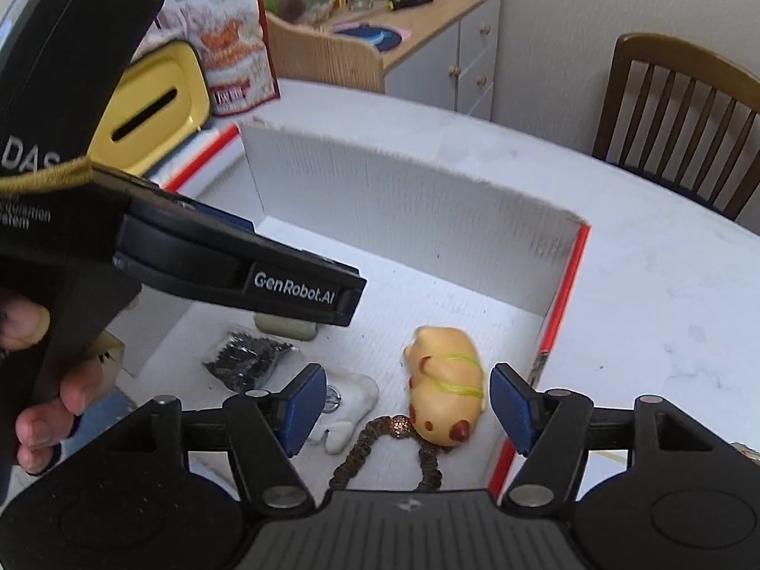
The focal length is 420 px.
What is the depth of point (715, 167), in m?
0.82
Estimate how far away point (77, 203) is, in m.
0.07
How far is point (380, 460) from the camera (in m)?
0.25
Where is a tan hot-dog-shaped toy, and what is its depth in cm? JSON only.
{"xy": [442, 357], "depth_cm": 24.2}
